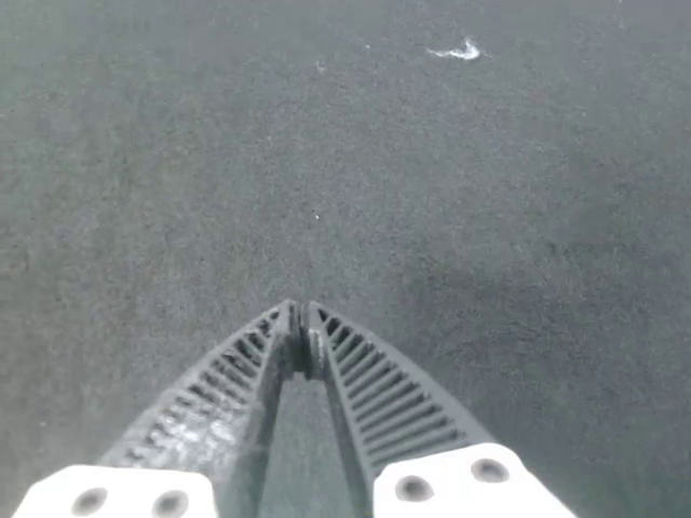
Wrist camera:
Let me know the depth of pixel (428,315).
It's roughly 0.189 meters from the lens.
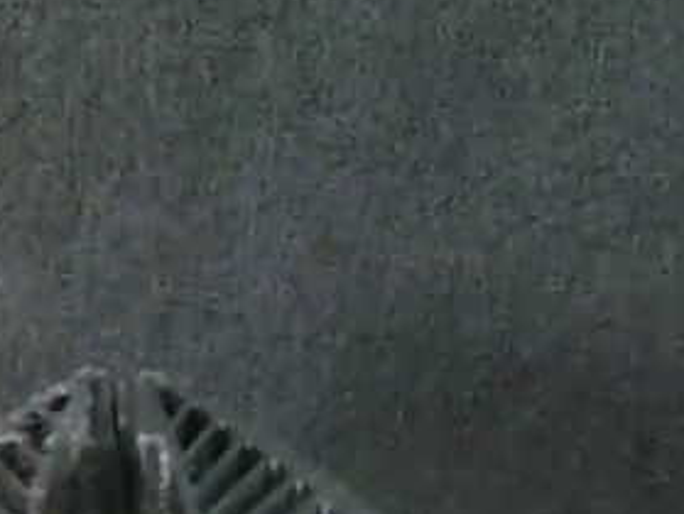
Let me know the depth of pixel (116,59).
It's roughly 0.185 meters from the lens.
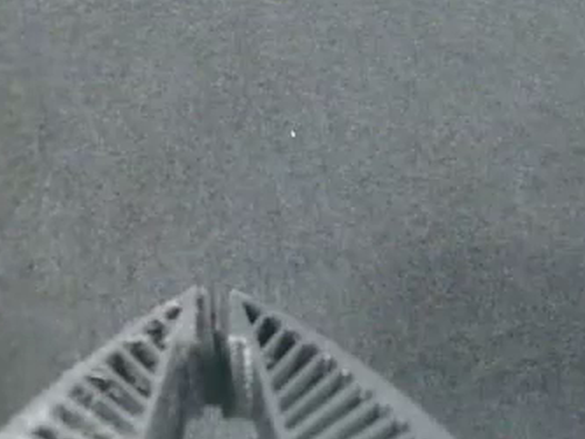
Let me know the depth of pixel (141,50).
It's roughly 0.220 meters from the lens.
